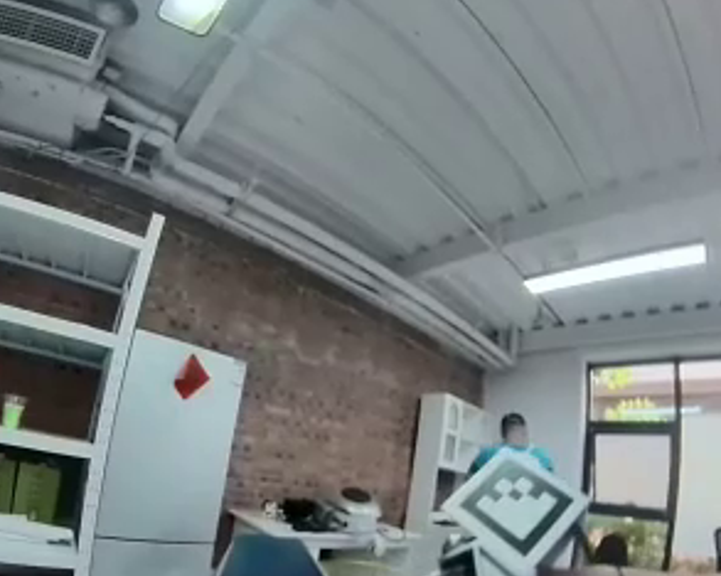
(1) Looking at this photo, what's the depth of the point at (338,200)? Reply in plain English.
Solution: 2.72 metres.
(2) The point at (148,429) vs the point at (591,454): is the first one nearer the camera? (Y/N)
Solution: Y
(3) Is distance camera to the point at (355,338) smaller than 2 metres? (Y/N)
Solution: N
(4) Give me the range from the camera to the point at (360,542). Reply in plain English.
Solution: The camera is 1.74 metres from the point at (360,542).
